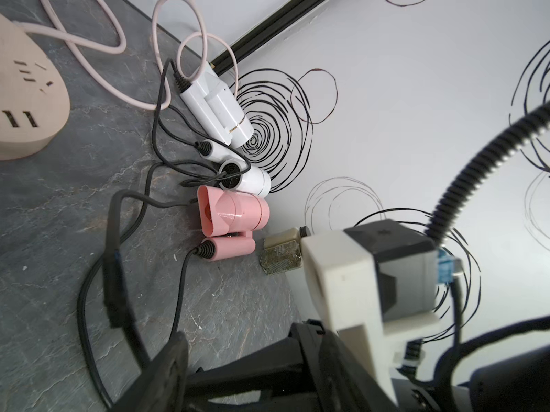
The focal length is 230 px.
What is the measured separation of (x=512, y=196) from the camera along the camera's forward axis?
1.671 ft

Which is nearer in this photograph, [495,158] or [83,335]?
[495,158]

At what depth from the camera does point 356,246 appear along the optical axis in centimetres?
9.2

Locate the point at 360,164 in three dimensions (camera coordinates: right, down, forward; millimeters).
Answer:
(203, -94, 584)

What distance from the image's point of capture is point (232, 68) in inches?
25.49

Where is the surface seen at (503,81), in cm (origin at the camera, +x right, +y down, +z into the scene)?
(44.0, -22.6, 49.3)

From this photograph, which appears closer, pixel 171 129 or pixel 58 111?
pixel 58 111

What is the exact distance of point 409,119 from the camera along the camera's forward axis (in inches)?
21.42

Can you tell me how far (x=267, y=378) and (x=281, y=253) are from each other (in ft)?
1.17

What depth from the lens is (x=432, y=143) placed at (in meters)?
0.54

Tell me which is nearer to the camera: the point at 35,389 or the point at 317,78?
the point at 35,389

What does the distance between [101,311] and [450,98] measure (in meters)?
0.68

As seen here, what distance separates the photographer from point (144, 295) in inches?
9.11

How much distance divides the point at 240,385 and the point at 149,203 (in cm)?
20.4

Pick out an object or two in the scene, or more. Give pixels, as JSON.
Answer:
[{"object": "black cord", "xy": [113, 256]}]

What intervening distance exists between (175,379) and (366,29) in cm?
68.3

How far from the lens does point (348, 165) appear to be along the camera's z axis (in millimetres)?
591

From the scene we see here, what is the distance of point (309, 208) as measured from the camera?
0.63 meters
